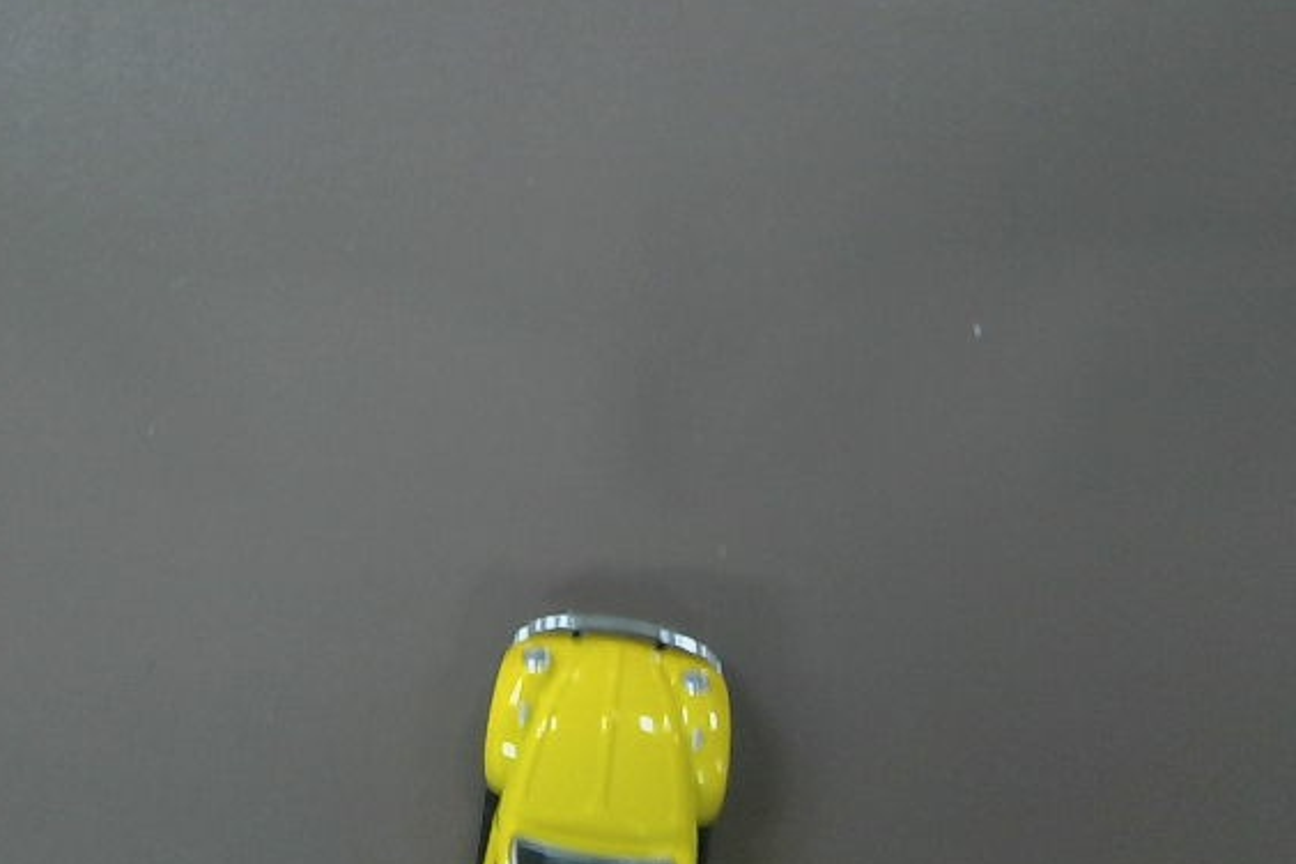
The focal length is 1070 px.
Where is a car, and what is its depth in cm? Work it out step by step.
Position in the image: (610, 706)
Edges: (486, 777), (722, 798)
Size in pixels = sqrt((722 - 486)^2 + (798 - 777)^2) = 237 px
Actual size ≈ 4.6 cm
Depth = focal length * actual size / size in pixels = 1070 * 4.6 / 237 = 20.8 cm
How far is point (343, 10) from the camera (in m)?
0.24
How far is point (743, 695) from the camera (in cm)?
22.7
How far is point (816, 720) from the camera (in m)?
0.23
